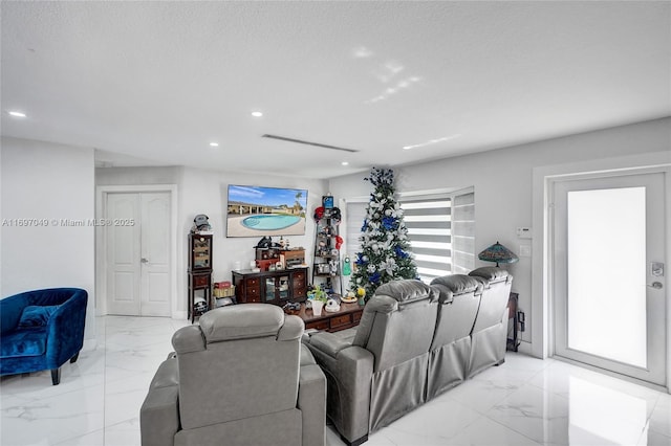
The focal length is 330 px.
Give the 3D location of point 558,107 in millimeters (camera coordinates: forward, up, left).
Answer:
(2564, 908, -1745)

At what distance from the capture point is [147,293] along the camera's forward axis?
213 inches

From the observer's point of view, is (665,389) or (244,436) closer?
(244,436)

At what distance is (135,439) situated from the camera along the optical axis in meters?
2.31

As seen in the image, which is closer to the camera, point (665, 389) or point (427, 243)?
point (665, 389)

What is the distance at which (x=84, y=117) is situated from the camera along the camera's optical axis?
2785 millimetres

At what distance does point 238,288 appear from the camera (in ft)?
18.1

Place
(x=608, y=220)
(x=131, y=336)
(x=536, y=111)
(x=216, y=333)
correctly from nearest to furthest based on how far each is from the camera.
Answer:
(x=216, y=333), (x=536, y=111), (x=608, y=220), (x=131, y=336)

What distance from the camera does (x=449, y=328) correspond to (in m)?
2.74

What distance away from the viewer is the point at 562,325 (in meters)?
3.65

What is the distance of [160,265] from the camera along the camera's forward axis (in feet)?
17.7

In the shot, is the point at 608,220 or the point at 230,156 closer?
the point at 608,220

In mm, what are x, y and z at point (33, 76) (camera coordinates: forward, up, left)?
(2029, 907, 1875)

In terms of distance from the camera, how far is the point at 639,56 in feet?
5.86

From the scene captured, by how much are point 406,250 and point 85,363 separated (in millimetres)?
4263

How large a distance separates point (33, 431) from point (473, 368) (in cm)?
363

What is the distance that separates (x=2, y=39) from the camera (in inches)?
63.9

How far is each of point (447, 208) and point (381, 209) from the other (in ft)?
3.29

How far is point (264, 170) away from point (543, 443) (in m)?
4.90

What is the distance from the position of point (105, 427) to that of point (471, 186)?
14.7ft

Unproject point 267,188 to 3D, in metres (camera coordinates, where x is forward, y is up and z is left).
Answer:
(5.99, 0.62, 1.24)

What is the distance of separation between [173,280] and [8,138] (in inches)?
107

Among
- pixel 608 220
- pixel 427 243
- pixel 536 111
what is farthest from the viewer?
pixel 427 243
